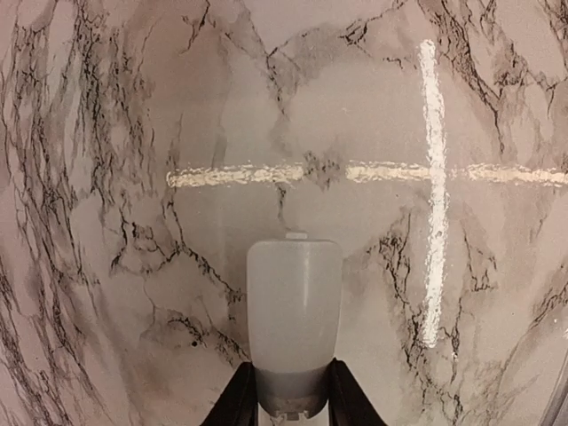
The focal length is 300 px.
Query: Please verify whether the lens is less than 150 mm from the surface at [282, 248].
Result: Yep.
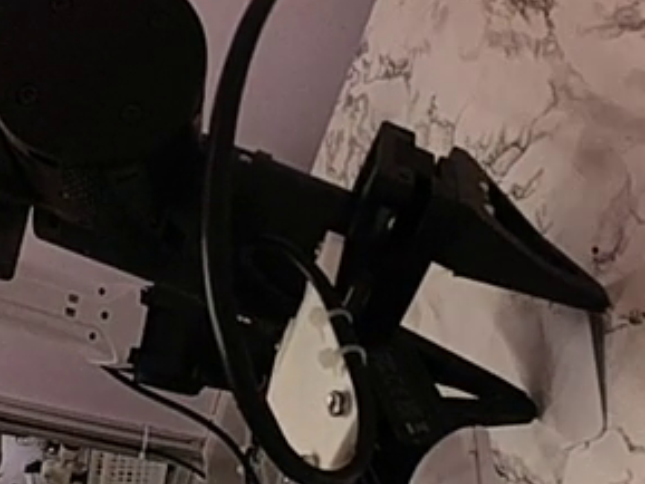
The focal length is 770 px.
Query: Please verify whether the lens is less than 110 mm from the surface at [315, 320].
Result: Nope.
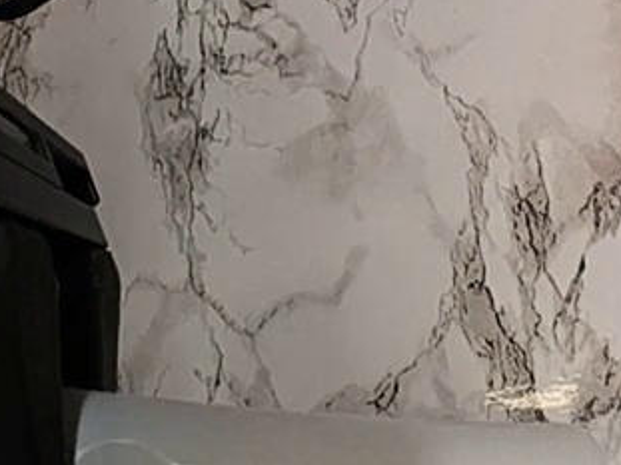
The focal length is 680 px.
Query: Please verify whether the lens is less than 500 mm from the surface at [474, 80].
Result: Yep.
